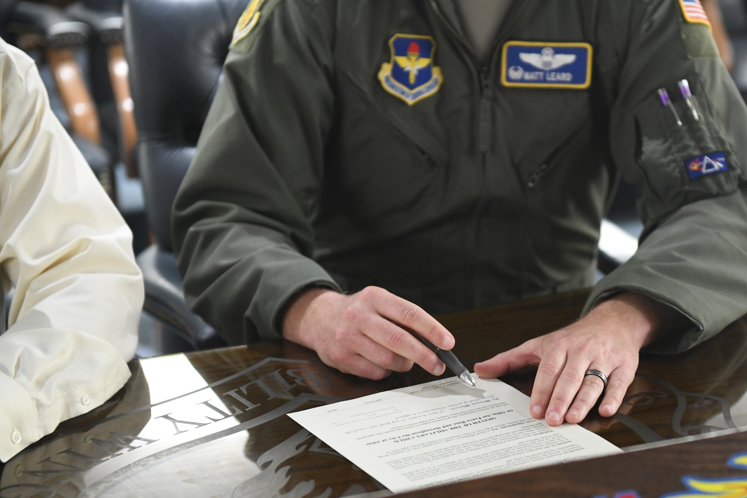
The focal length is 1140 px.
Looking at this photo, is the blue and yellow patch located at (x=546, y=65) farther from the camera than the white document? Yep
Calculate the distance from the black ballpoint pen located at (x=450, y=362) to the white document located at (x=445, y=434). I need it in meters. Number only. 0.11
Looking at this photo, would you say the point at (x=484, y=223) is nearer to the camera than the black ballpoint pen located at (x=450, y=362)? Nope
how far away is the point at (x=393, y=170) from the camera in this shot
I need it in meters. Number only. 1.39
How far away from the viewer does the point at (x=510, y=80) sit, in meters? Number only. 1.36
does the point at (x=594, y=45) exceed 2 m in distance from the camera Nope
